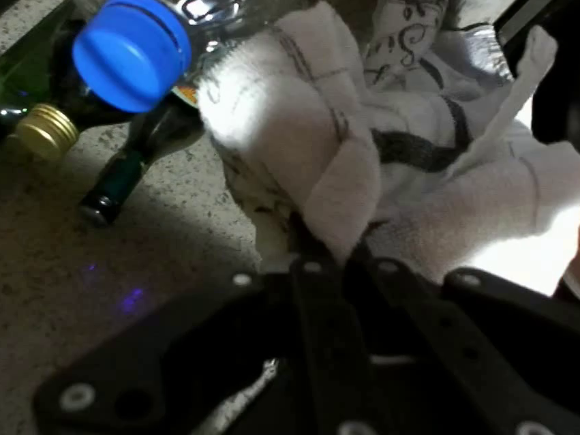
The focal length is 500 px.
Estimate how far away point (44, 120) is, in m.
0.323
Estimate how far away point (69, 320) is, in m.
0.400
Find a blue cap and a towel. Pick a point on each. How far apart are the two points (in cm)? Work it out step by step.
Blue cap: pixel (132, 51), depth ≈ 18.4 cm
Towel: pixel (300, 107), depth ≈ 15.2 cm
Difference across the image ≈ 6.3 cm
Depth difference = 18.4 − 15.2 = 3.2 cm
Distance = √(difference across the image² + depth difference²) = √(6.3² + 3.2²) = 7.1 cm
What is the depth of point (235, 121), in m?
0.158
